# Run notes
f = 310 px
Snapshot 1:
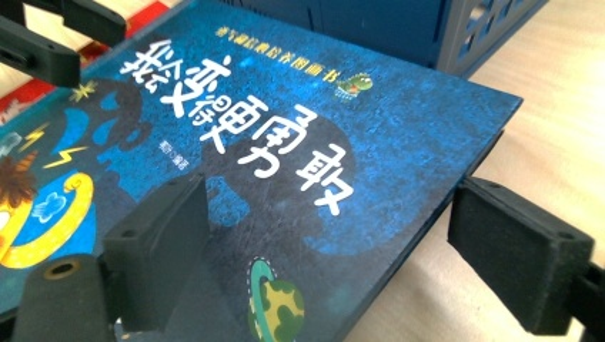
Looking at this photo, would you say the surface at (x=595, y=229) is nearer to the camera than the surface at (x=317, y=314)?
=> no
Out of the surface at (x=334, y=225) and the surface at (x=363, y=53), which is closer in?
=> surface at (x=334, y=225)
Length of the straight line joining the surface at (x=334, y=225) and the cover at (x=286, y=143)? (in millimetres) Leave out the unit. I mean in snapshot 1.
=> 40
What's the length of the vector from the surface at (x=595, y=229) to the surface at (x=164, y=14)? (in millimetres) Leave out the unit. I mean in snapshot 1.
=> 267
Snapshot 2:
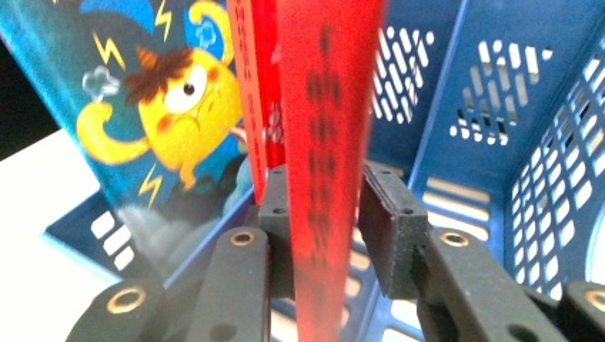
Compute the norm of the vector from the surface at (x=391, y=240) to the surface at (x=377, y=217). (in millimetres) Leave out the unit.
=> 9
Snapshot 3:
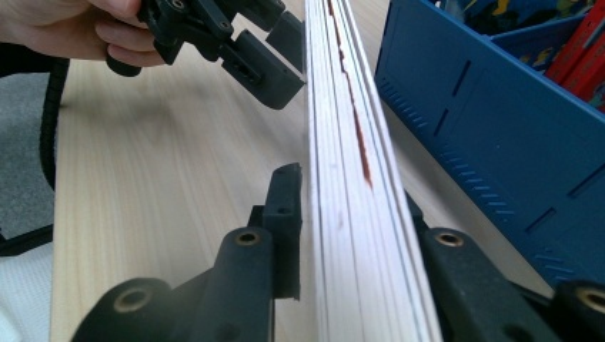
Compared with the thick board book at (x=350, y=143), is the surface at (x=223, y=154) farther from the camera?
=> yes
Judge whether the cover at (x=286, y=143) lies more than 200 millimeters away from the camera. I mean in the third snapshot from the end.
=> no
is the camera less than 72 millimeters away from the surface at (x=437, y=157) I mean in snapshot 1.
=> no
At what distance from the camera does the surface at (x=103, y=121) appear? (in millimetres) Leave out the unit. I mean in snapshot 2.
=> 163
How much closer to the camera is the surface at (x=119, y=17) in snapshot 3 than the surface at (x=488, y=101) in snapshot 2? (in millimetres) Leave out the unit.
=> 82
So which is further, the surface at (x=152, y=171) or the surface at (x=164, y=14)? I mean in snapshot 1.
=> surface at (x=164, y=14)
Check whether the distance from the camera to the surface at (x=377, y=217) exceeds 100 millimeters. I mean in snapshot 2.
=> no
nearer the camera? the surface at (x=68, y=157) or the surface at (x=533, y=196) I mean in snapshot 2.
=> surface at (x=533, y=196)
